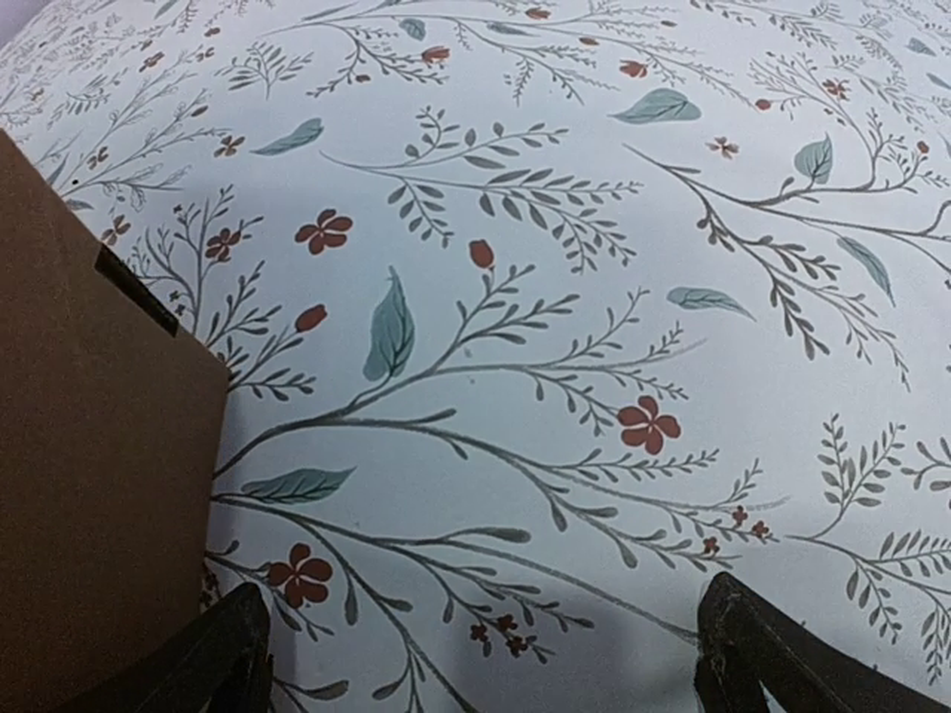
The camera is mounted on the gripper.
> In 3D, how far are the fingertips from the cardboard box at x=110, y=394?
8.4 cm
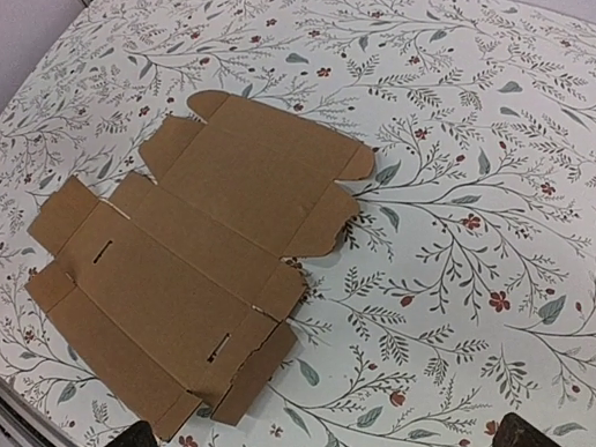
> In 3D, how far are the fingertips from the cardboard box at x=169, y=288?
29.3 cm
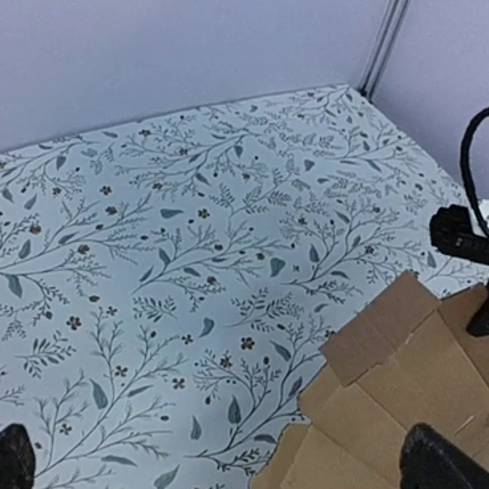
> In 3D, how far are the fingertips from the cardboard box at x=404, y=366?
29.9 cm
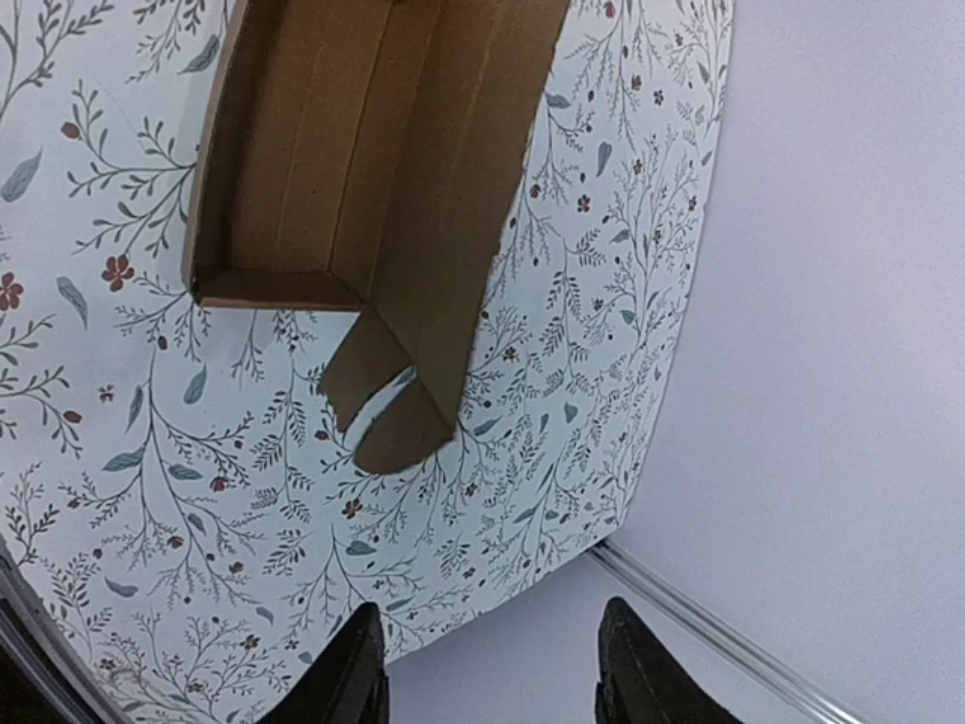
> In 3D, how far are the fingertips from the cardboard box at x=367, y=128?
26.3 cm
